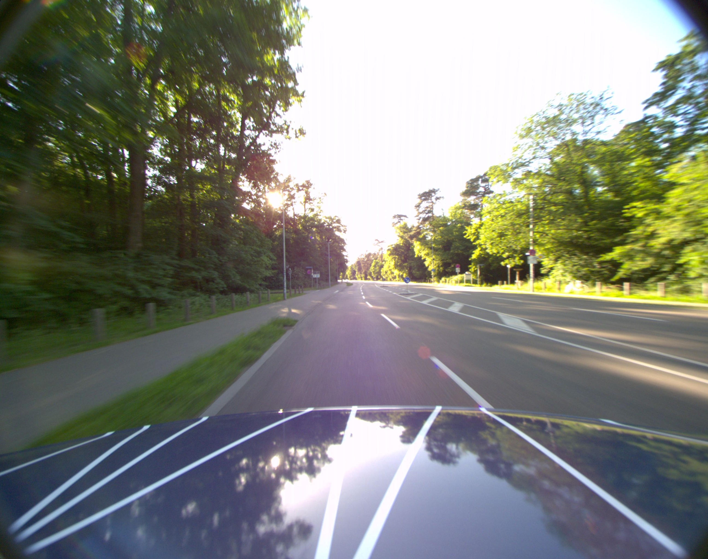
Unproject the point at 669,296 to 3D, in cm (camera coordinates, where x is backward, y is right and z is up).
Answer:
(-1361, 1719, -75)

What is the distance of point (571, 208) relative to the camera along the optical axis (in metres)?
21.2

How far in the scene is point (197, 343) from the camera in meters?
6.84

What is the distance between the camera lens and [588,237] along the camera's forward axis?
21.3 metres

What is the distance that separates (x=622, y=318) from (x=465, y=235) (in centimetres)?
4348

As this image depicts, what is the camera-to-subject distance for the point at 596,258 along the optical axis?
68.7ft

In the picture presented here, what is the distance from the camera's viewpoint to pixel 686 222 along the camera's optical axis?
12.3m

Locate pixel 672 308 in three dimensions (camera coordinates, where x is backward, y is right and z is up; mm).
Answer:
(-11188, 14269, -1154)

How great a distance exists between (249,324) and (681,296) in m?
21.9

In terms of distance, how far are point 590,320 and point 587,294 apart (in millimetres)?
12222

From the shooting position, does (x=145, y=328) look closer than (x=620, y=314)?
Yes

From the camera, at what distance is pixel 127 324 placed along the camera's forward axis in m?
8.47

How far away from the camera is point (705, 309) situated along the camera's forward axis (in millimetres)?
10547

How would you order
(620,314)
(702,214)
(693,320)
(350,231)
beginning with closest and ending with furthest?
(693,320), (620,314), (702,214), (350,231)

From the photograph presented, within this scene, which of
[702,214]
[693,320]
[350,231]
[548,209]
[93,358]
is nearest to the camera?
[93,358]

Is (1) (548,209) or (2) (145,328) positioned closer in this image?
(2) (145,328)

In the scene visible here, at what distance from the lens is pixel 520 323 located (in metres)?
8.31

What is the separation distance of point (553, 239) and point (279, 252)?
1410 inches

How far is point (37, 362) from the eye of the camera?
517 cm

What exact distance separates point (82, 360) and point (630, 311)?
1723cm

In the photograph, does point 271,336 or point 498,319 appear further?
point 498,319

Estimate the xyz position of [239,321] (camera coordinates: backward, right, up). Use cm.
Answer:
(-1003, -466, -160)

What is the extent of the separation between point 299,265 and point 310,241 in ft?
15.4
